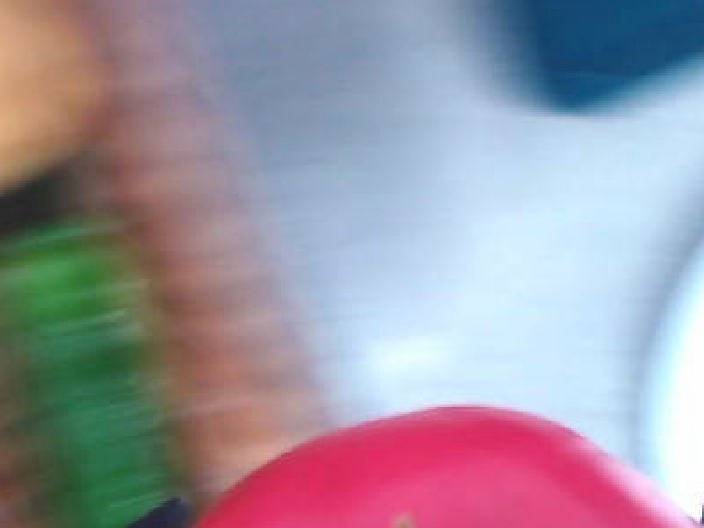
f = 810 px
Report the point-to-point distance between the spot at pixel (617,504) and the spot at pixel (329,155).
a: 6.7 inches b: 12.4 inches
a: 6.7 inches
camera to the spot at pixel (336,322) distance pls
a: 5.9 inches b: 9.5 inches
b: 9.5 inches
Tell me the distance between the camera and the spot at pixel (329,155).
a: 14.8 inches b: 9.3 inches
b: 9.3 inches
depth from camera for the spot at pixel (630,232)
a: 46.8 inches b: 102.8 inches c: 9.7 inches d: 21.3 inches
c: 9.7 inches
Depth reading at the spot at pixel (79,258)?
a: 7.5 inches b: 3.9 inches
a: 7.5 inches
